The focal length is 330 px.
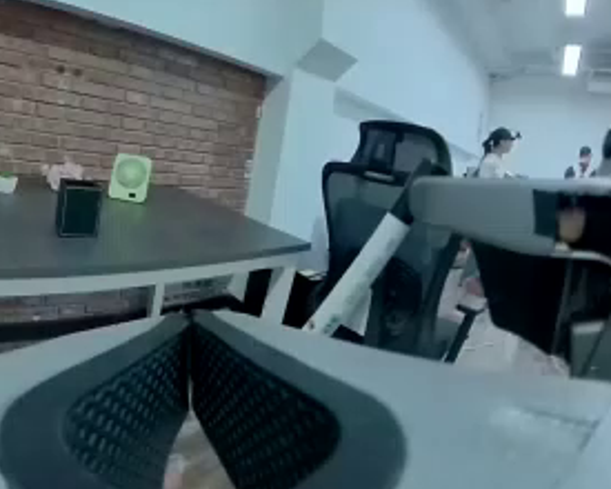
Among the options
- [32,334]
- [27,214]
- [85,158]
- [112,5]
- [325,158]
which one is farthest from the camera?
[325,158]

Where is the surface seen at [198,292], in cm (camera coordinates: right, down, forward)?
(-61.0, 30.1, 195.7)

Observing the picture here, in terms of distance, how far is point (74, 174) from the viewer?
0.90m

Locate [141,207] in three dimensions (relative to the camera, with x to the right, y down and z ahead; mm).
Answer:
(-531, -103, 1010)

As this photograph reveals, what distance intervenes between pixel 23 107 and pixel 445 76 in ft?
13.73

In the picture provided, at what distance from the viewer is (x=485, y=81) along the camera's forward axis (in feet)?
17.60

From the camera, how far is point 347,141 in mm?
2469

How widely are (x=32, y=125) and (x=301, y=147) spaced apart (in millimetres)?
1373

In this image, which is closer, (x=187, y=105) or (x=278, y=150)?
(x=187, y=105)

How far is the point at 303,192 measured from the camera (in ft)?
6.51

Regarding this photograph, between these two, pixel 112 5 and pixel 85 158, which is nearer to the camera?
pixel 112 5

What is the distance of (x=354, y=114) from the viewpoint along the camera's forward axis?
2468mm

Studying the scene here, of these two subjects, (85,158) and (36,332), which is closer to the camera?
(85,158)

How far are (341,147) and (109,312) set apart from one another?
184.8cm

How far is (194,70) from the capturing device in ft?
4.53

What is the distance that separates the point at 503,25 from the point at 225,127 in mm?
4420

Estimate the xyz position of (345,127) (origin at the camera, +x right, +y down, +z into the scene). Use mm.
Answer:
(319, -830, 2414)

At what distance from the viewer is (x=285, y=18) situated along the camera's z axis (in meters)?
1.55

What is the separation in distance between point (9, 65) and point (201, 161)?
994 millimetres

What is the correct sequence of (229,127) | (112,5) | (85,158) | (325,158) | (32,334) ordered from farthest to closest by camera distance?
(325,158) > (229,127) > (32,334) > (85,158) > (112,5)

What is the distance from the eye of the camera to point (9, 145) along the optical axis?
0.87 meters

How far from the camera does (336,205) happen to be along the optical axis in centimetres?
121.8

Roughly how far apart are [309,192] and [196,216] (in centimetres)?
104.6
